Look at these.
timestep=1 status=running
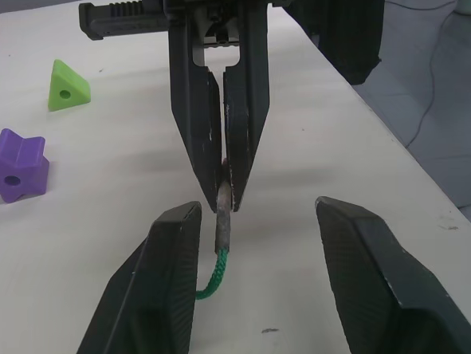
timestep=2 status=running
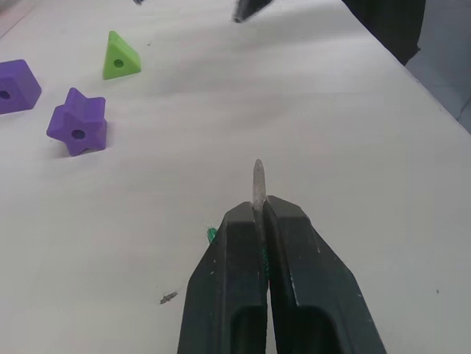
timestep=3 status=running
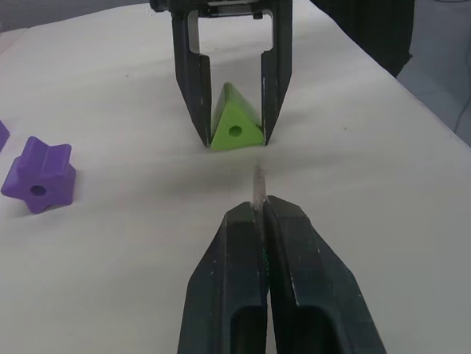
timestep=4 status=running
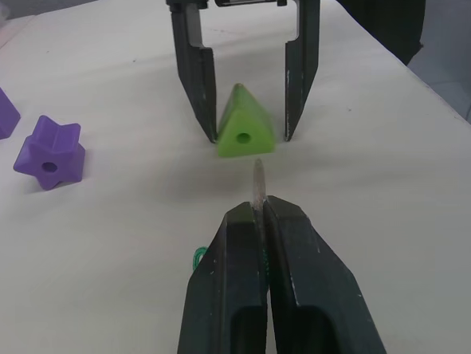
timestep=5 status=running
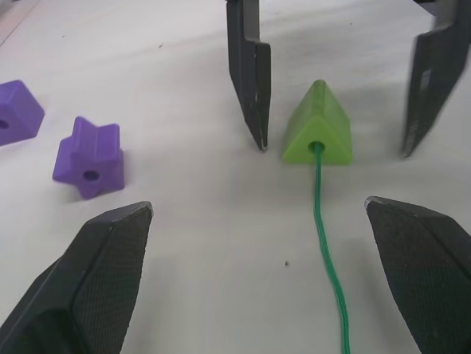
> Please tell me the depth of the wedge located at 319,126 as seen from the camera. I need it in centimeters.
13.7
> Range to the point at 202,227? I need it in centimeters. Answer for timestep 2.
14.7
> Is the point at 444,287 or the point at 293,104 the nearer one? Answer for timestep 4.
point at 444,287
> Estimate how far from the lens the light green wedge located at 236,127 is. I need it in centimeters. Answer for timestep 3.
18.6
